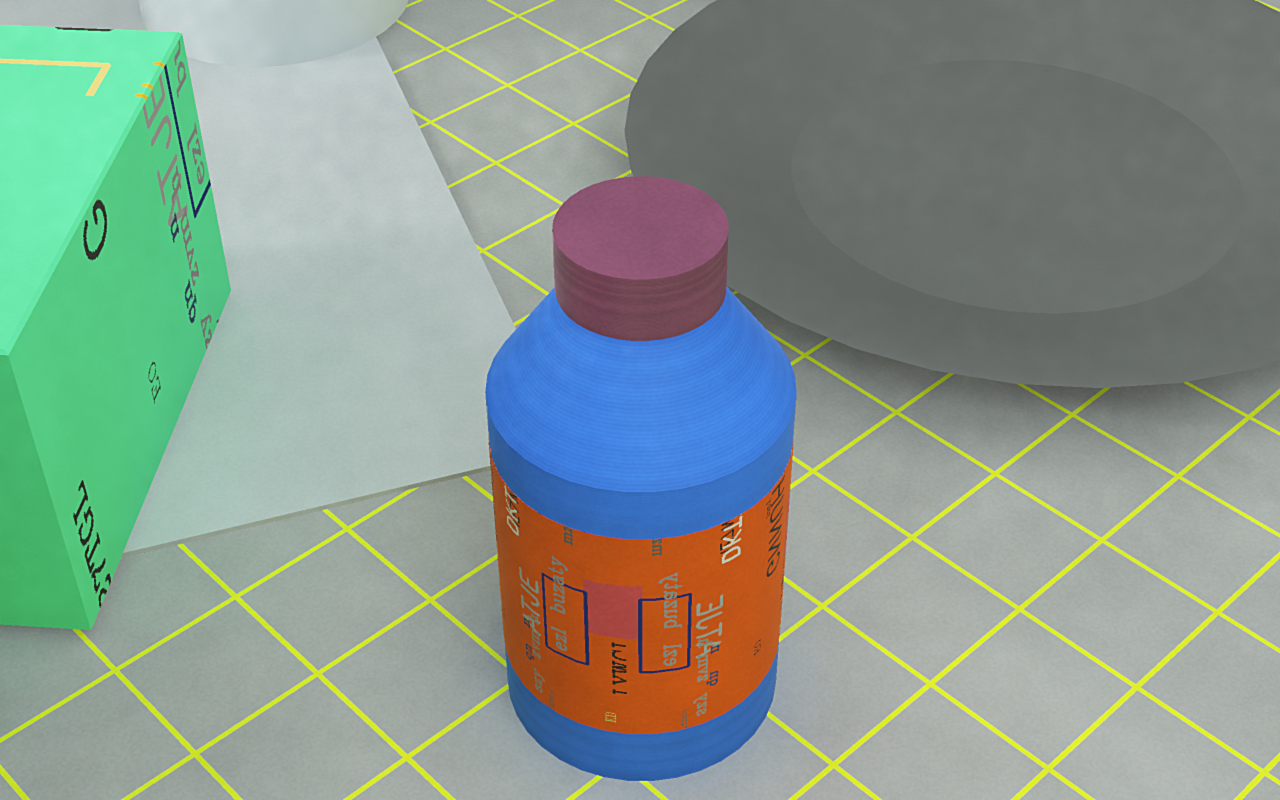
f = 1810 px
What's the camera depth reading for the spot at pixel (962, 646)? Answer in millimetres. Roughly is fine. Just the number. 389
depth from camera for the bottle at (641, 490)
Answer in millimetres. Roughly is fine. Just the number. 310
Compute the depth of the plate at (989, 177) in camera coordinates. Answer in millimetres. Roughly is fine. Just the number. 516
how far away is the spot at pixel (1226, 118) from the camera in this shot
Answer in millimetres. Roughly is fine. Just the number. 534
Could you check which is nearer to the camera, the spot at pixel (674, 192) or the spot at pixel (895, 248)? spot at pixel (674, 192)
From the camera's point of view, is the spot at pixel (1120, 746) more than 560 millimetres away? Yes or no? No.
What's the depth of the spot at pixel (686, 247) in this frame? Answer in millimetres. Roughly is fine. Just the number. 303
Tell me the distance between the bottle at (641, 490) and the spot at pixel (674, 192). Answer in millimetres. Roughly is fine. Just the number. 52
